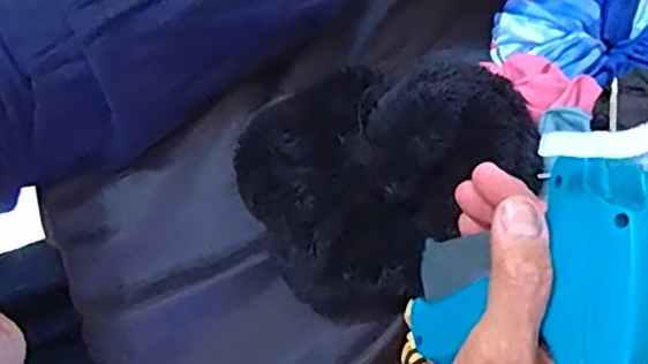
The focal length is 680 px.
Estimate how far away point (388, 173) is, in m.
0.31
